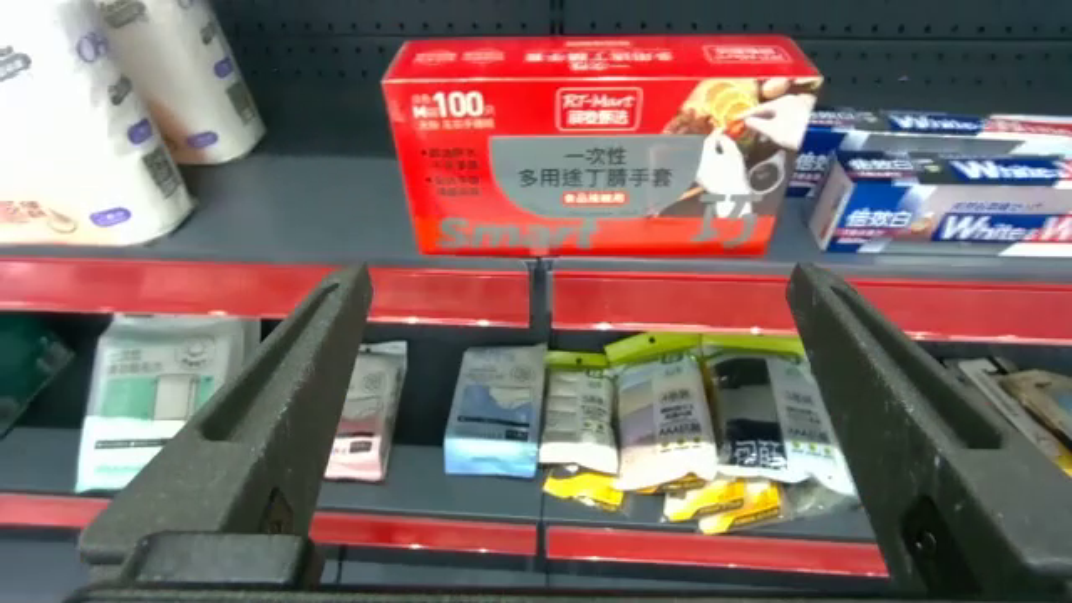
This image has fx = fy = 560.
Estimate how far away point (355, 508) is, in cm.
68.5
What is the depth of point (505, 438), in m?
0.701
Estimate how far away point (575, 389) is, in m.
0.755
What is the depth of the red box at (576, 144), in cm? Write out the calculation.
Physical size: about 23.4 cm
Edges: (396, 144), (798, 144)
Apparent size = 798 - 396 = 402 px
Distance = focal length * physical size / apparent size = 560 * 23.4 / 402 = 32.6 cm
